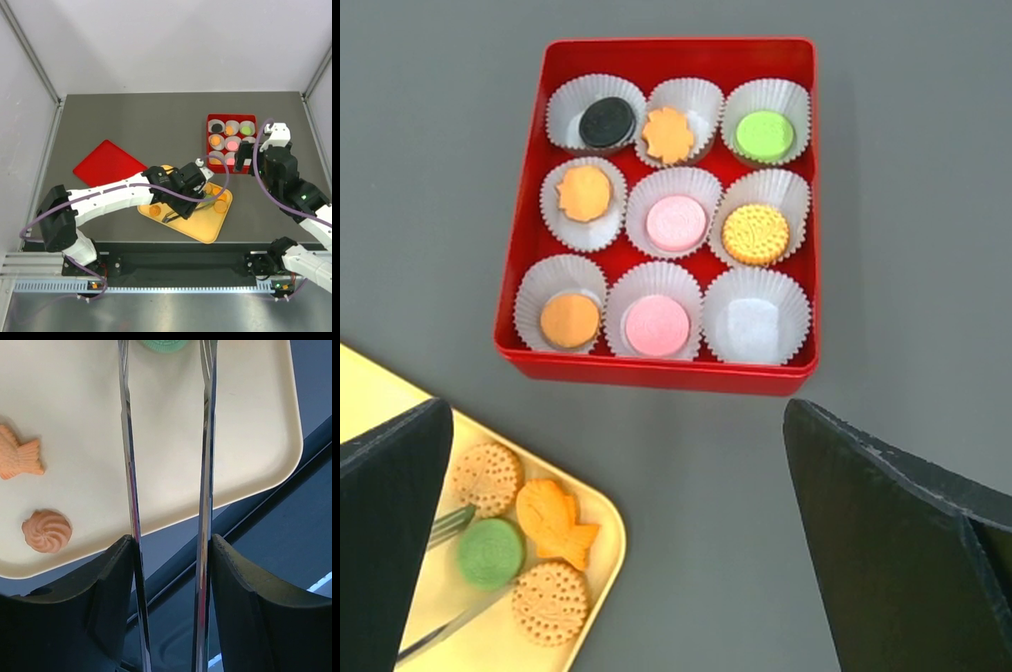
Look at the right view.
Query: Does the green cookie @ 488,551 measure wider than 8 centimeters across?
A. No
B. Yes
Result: A. No
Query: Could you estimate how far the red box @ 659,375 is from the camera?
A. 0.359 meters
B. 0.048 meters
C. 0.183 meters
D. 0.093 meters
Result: A. 0.359 meters
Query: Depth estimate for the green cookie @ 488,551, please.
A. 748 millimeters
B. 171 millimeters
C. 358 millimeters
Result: C. 358 millimeters
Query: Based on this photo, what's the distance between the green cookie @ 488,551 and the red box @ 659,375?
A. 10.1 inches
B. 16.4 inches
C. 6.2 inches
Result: C. 6.2 inches
